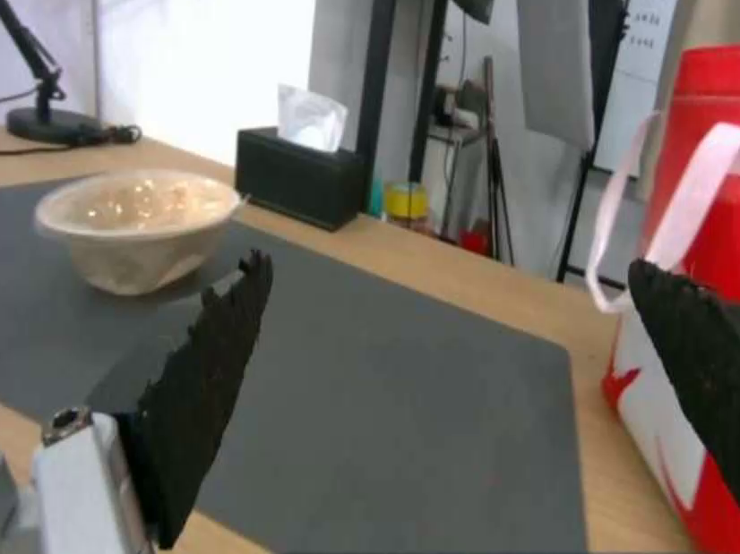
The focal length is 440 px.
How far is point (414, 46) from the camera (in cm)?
137.3
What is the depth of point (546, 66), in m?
1.82
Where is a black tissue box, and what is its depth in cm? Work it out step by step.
Location: (315, 187)
Edges: (237, 158), (364, 198)
Apparent size = √((364 - 237)² + (198 - 158)²) = 133 px
Actual size ≈ 24.2 cm
Depth = focal length × actual size / apparent size = 440 × 24.2 / 133 = 80.1 cm
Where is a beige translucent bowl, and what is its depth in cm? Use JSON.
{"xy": [154, 238], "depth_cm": 41.9}
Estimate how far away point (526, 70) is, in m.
1.98
